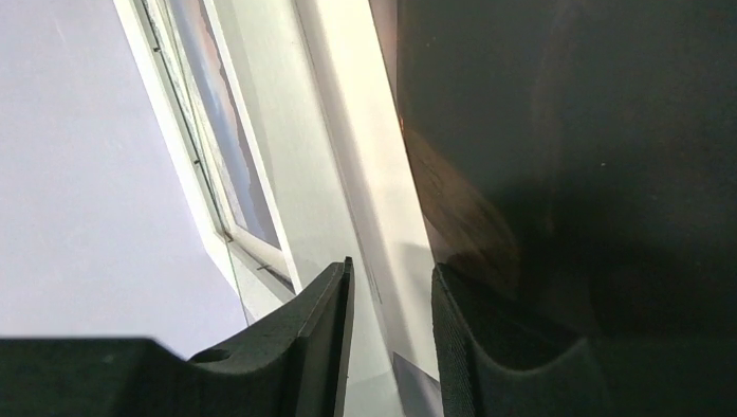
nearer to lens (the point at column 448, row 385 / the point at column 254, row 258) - The point at column 448, row 385.
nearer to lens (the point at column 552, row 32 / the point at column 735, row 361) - The point at column 735, row 361.
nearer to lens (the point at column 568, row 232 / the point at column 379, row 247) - The point at column 568, row 232.
